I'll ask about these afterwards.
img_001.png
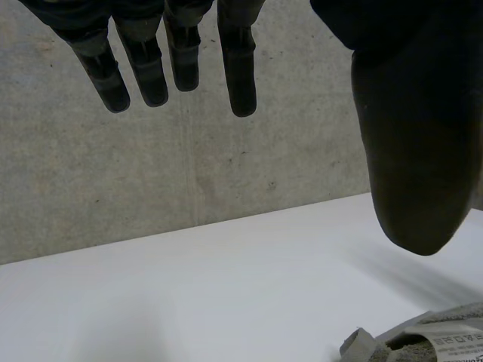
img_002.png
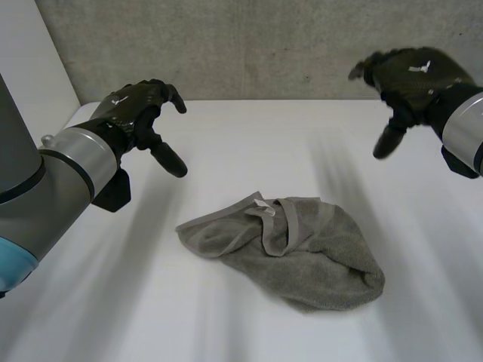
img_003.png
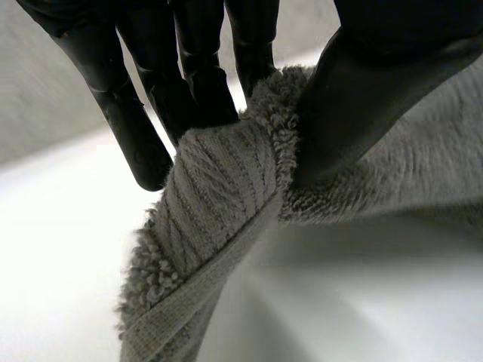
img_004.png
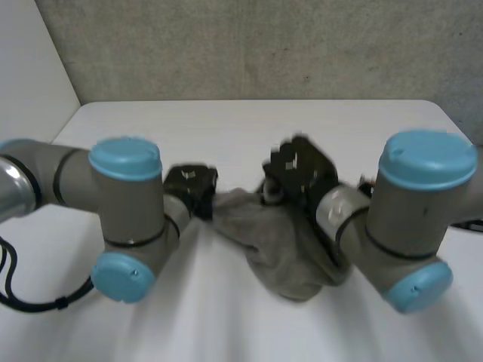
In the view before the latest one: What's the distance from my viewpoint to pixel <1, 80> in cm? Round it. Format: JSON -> {"value_cm": 49}
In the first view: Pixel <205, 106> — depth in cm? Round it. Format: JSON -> {"value_cm": 68}
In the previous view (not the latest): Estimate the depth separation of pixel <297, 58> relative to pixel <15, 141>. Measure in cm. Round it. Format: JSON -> {"value_cm": 21}
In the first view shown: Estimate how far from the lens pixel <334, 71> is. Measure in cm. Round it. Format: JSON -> {"value_cm": 79}
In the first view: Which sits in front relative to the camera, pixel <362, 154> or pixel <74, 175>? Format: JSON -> {"value": "pixel <74, 175>"}
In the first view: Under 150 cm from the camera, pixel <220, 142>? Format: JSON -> {"value": true}
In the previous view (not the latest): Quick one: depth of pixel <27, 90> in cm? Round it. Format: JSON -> {"value_cm": 51}
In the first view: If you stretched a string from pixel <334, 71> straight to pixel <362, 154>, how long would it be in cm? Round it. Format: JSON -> {"value_cm": 26}
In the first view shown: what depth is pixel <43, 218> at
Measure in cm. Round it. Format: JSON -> {"value_cm": 60}
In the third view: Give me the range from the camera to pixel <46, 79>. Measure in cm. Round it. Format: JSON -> {"value_cm": 52}
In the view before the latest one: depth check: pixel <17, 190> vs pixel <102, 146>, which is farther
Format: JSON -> {"value": "pixel <102, 146>"}
